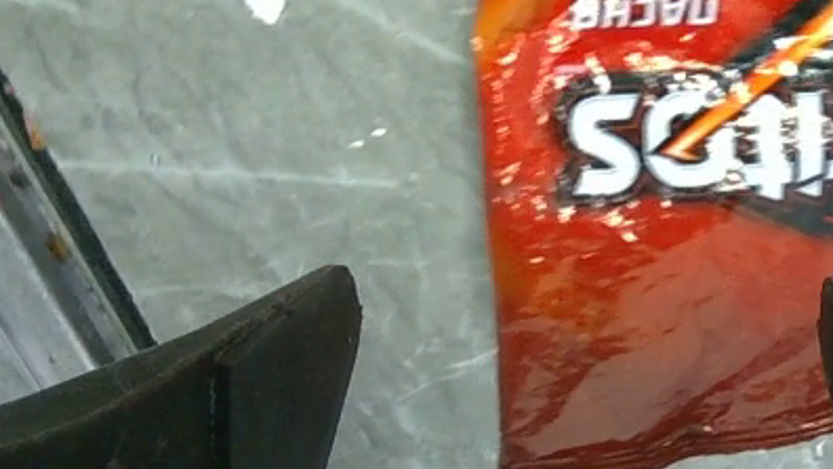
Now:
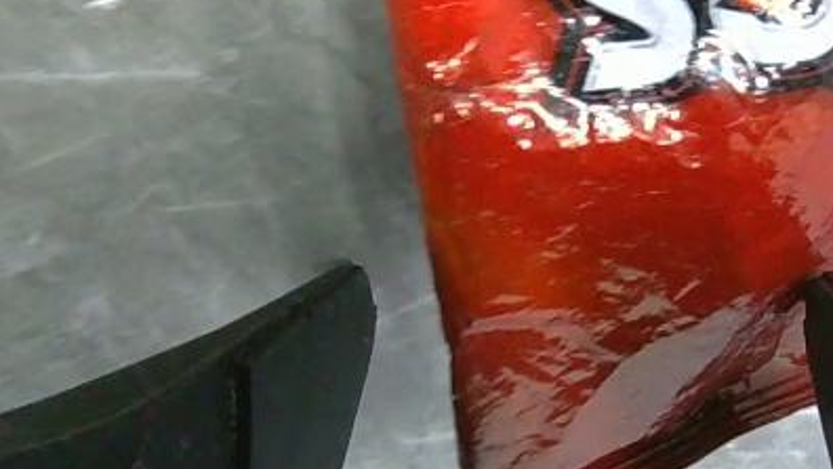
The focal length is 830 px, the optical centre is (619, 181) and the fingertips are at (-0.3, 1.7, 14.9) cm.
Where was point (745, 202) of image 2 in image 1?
[671, 271]
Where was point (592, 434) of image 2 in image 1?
[587, 419]
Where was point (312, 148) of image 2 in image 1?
[450, 234]
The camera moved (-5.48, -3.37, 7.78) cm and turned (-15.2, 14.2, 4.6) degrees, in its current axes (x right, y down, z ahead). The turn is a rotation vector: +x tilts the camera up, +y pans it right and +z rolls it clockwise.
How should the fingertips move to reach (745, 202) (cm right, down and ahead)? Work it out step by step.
In image 1: (671, 271)
Lens distortion: small
Corrected for the turn = (671, 271) rotated by (15.2, -14.2, -4.6) degrees = (460, 52)
Parallax in x = 460 − 745 = -285 px
Pixels from centre = 460 − 619 = -159 px
Depth = (focal length × move right − pixels from centre × move ahead) ÷ parallax = (830 × (-5.48) − (-159) × 7.78) ÷ (-285) = (-4548.4 − (-1237.02)) ÷ (-285) = -3311.38 ÷ (-285) = 11.6 cm
Right of the camera = (x − centre x) × depth ÷ focal length = (745 − 619) × 11.6 ÷ 830 = 1.8 cm
Down from the camera = (y − centre y) × depth ÷ focal length = (202 − 181) × 11.6 ÷ 830 = 0.3 cm
From the fingertips = (right, down, depth) − fingertips = (1.8, 0.3, 11.6) − (-0.3, 1.7, 14.9) = (2.1, -1.4, -3.3) cm
Would the fingertips close on that exact spot? no
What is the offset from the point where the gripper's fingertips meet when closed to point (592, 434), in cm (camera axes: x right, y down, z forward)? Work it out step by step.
In image 1: (587, 419)
Lens distortion: small
Corrected for the turn = (587, 419) rotated by (15.2, -14.2, -4.6) degrees = (390, 206)
Parallax in y = 206 − 434 = -228 px
Pixels from centre = 206 − 181 = 25 px
Depth = (focal length × move down − pixels from centre × move ahead) ÷ parallax = (830 × (-3.37) − 25 × 7.78) ÷ (-228) = (-2797.1 − 194.5) ÷ (-228) = -2991.6 ÷ (-228) = 13.1 cm
Right of the camera = (x − centre x) × depth ÷ focal length = (592 − 619) × 13.1 ÷ 830 = -0.4 cm
Down from the camera = (y − centre y) × depth ÷ focal length = (434 − 181) × 13.1 ÷ 830 = 4.0 cm
From the fingertips = (right, down, depth) − fingertips = (-0.4, 4.0, 13.1) − (-0.3, 1.7, 14.9) = (-0.1, 2.3, -1.8) cm
Would the fingertips close on that exact spot? maybe
